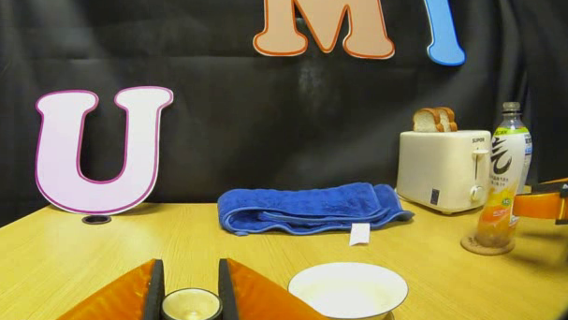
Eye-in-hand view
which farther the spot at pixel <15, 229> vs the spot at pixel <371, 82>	The spot at pixel <371, 82>.
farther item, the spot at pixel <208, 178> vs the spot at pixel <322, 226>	The spot at pixel <208, 178>.
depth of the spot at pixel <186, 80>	60 cm.
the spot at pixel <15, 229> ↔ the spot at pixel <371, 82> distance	83 cm.
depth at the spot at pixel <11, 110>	44 cm.
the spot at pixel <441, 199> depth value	56 cm.
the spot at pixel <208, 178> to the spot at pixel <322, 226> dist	30 cm.
